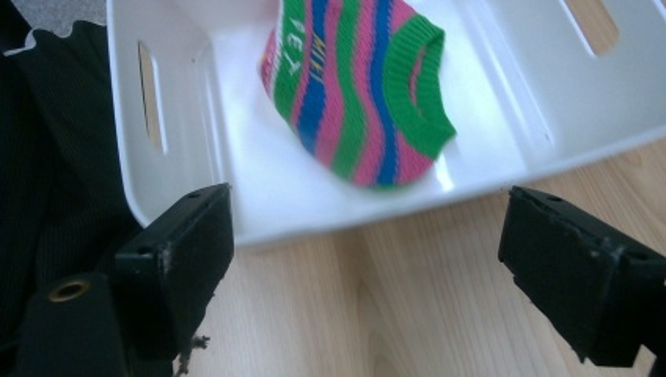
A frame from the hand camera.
point (481, 76) z distance from camera: 27.2 cm.
white plastic bin pixel: (189, 148)
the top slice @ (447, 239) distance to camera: Not visible.
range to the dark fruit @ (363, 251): Not visible.
Euclidean distance the folded knit garment @ (357, 95) to point (481, 222): 12.4 cm.
